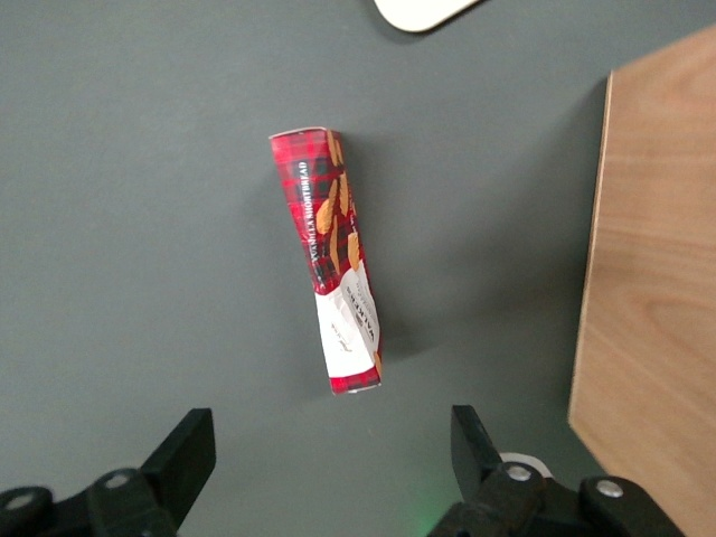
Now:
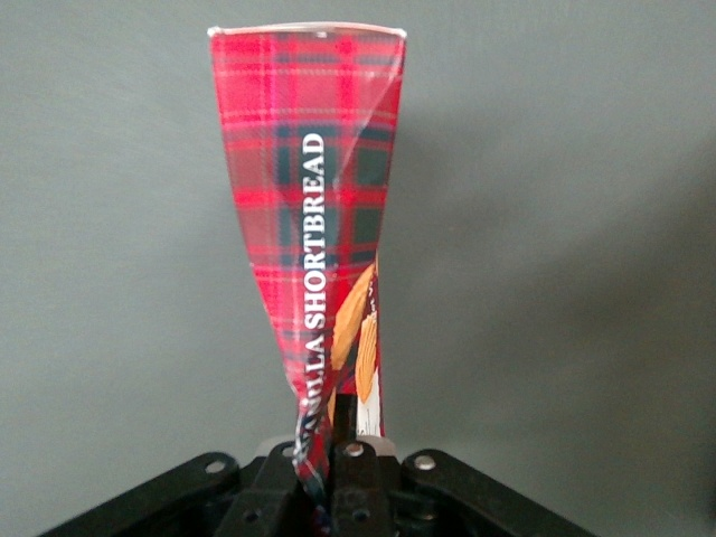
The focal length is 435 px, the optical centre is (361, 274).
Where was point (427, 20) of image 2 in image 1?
[355, 81]
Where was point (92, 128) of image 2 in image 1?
[162, 145]
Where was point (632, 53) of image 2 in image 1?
[477, 97]
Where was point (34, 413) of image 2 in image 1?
[118, 324]
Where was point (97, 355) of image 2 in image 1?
[159, 286]
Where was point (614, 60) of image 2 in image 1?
[467, 102]
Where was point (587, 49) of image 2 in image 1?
[450, 96]
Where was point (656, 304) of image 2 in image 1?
[511, 252]
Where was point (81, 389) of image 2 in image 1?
[148, 309]
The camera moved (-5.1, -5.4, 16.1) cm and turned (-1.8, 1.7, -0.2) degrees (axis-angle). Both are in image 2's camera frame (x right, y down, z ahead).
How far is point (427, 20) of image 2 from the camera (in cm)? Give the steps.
In image 1: (355, 81)
Lens distortion: small
Without the rotation = (355, 81) rotated by (1.8, -1.7, 0.2) degrees = (343, 64)
Shift in x = 343 - 427 = -84 px
Pixels from centre = 343 - 361 = -18 px
Depth = (focal length * move right - pixels from centre * move ahead) / shift = (435 * (-5.1) - (-18) * 16.1) / (-84) = (-2218.5 - (-289.8)) / (-84) = -1928.7 / (-84) = 23.0 cm
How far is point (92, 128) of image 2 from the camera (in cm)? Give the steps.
In image 1: (162, 145)
Lens distortion: small
Without the rotation = (162, 145) rotated by (1.8, -1.7, 0.2) degrees = (145, 127)
Shift in x = 145 - 92 = 53 px
Pixels from centre = 145 - 361 = -216 px
Depth = (focal length * move right - pixels from centre * move ahead) / shift = (435 * (-5.1) - (-216) * 16.1) / 53 = (-2218.5 - (-3477.6)) / 53 = 1259.1 / 53 = 23.8 cm
